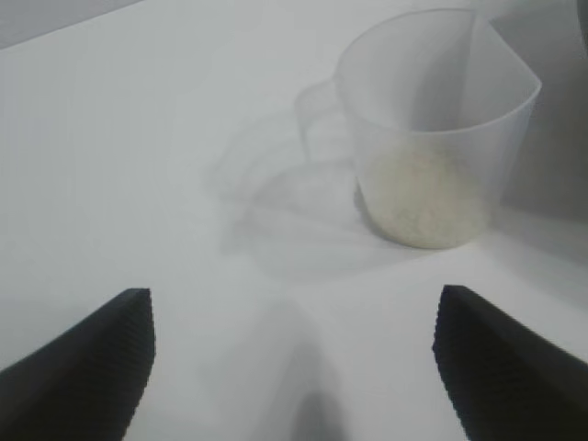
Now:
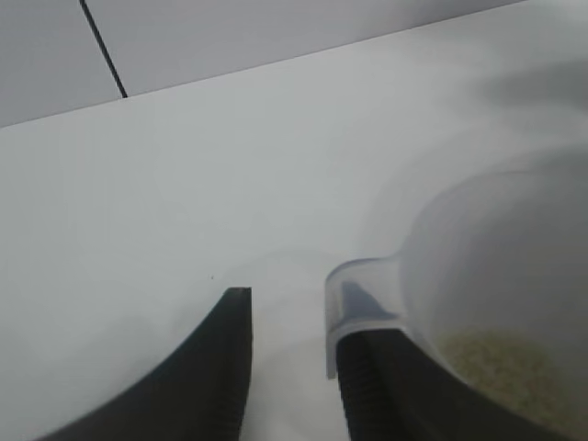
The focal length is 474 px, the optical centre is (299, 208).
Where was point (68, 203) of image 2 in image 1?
[146, 63]
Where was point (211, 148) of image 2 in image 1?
[249, 13]
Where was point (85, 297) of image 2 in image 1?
[176, 117]
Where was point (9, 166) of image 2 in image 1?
[92, 44]
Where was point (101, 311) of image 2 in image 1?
[189, 124]
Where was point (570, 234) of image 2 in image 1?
[523, 37]
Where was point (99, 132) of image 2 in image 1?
[156, 12]
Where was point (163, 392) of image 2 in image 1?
on the gripper
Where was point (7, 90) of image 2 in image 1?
out of view
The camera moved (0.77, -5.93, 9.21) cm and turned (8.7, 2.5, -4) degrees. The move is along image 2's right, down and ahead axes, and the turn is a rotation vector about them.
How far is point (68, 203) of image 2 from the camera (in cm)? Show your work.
In image 1: (146, 63)
Lens distortion: small
Corrected for the turn = (146, 63) rotated by (-8.7, -2.5, 4) degrees = (137, 127)
Shift in y = 127 − 203 = -76 px
Pixels from centre = 127 − 208 = -81 px
Depth = (focal length × move down − pixels from centre × move ahead) ÷ shift = (474 × (-5.93) − (-81) × 9.21) ÷ (-76) = (-2810.82 − (-746.01)) ÷ (-76) = -2064.81 ÷ (-76) = 27.2 cm
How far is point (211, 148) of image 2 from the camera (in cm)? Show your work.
In image 1: (249, 13)
Lens distortion: small
Corrected for the turn = (249, 13) rotated by (-8.7, -2.5, 4) degrees = (242, 89)
Shift in y = 89 − 148 = -59 px
Pixels from centre = 89 − 208 = -119 px
Depth = (focal length × move down − pixels from centre × move ahead) ÷ shift = (474 × (-5.93) − (-119) × 9.21) ÷ (-59) = (-2810.82 − (-1095.99)) ÷ (-59) = -1714.83 ÷ (-59) = 29.1 cm
